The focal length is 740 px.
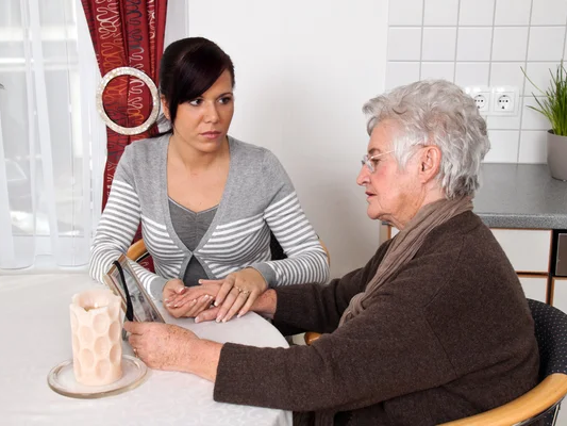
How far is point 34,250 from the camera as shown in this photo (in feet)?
9.78

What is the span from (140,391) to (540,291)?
1355 millimetres

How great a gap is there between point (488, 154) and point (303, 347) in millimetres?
1760

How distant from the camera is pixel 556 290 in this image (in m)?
2.15

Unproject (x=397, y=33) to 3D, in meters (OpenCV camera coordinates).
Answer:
(0.41, -0.65, 2.71)

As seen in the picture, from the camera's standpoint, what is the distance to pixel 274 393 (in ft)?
3.99

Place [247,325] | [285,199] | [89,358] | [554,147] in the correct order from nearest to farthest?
[89,358] → [247,325] → [285,199] → [554,147]

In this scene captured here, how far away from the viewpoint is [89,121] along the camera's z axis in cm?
284

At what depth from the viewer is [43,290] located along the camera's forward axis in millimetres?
1699

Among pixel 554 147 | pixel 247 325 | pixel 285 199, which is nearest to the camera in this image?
pixel 247 325

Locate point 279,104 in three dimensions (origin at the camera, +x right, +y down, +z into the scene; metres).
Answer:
(-0.02, -0.40, 2.78)

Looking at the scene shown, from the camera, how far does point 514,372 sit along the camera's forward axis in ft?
4.36

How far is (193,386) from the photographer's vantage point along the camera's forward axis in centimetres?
126

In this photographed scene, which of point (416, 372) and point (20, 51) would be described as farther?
point (20, 51)

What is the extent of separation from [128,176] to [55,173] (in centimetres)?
100

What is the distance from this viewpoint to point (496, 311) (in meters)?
1.29

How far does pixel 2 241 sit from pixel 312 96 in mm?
1353

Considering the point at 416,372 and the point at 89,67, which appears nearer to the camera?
the point at 416,372

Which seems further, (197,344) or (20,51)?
(20,51)

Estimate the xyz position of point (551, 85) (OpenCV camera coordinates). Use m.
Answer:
(0.97, -0.46, 2.70)

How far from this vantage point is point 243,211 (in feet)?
6.50

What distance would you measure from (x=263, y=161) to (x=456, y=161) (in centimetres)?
72

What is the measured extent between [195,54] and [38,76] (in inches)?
43.4
